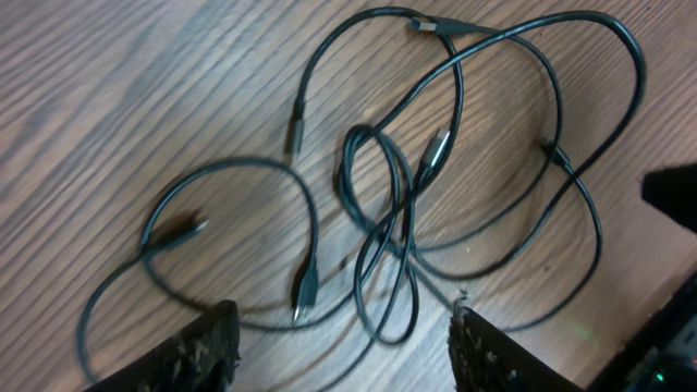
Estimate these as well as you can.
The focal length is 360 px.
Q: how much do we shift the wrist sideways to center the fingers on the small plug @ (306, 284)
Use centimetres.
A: Left: 3.0 centimetres.
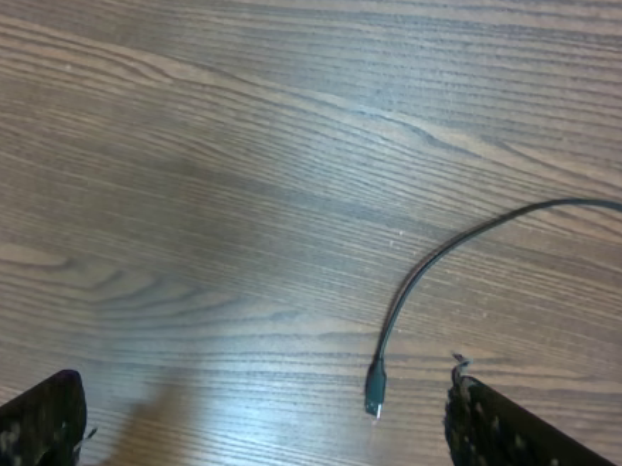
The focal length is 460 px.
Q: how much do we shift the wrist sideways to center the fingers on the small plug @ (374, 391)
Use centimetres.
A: Right: 8.6 centimetres.
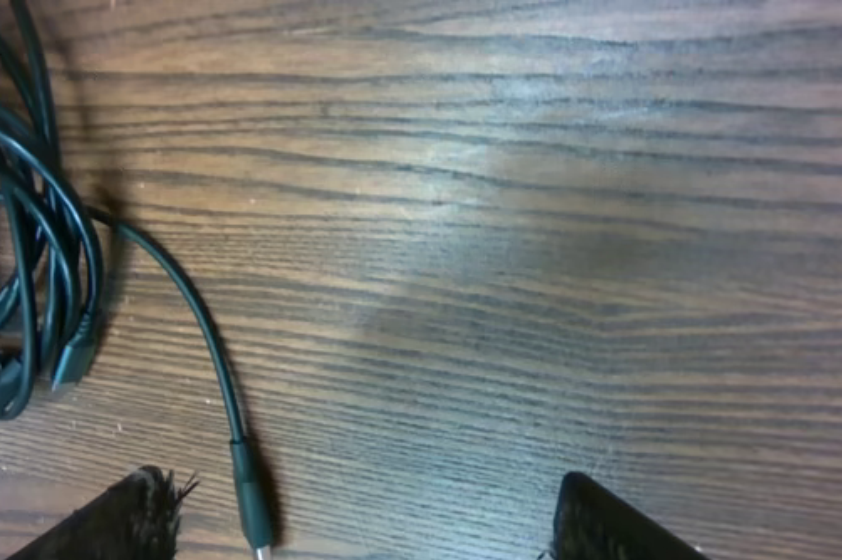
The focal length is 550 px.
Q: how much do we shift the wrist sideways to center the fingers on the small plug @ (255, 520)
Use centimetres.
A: Left: 4.2 centimetres.
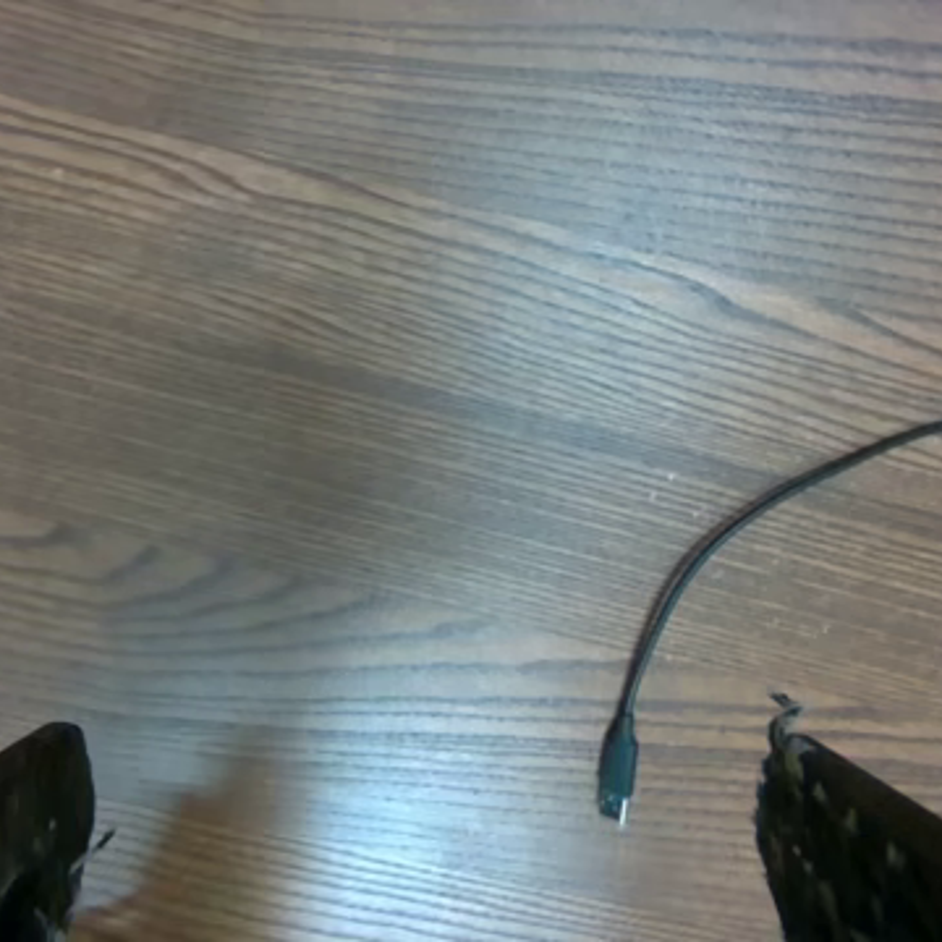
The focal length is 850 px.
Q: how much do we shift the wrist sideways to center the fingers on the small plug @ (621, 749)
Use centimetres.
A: Right: 8.4 centimetres.
